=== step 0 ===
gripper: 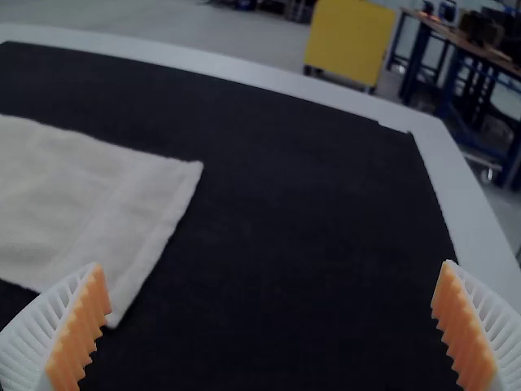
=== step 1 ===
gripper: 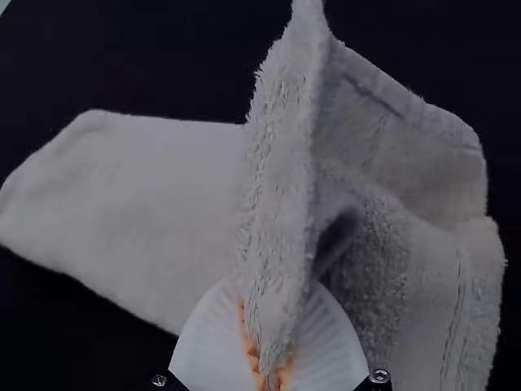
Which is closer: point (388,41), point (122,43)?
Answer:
Of point (388,41) and point (122,43), the camera is closer to point (388,41).
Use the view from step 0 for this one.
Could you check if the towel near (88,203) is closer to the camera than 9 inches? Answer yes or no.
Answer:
No.
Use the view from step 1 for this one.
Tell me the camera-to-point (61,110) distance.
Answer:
The distance between the lens and point (61,110) is 13.7 inches.
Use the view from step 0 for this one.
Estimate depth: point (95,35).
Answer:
From where the picture was taken, point (95,35) is about 44.9 inches away.
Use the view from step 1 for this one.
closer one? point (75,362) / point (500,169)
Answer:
Between point (75,362) and point (500,169), the one closer to the camera is point (500,169).
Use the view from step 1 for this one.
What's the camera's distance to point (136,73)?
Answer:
Relative to the camera, point (136,73) sits at a depth of 12.8 inches.
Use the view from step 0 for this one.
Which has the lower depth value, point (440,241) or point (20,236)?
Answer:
From the camera's viewpoint, the closer of point (440,241) and point (20,236) is point (20,236).
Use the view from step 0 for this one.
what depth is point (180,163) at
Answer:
The depth of point (180,163) is 22.2 inches.
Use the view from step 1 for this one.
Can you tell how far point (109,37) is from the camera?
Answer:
Point (109,37) appears at a camera distance of 14.4 inches.
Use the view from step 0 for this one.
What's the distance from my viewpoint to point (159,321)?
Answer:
Point (159,321) has a depth from the camera of 13.4 inches.
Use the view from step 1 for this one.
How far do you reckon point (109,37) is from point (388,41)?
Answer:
distance from point (109,37) to point (388,41) is roughly 10.0 inches
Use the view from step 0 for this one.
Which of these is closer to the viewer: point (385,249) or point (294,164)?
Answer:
Between point (385,249) and point (294,164), the one closer to the camera is point (385,249).
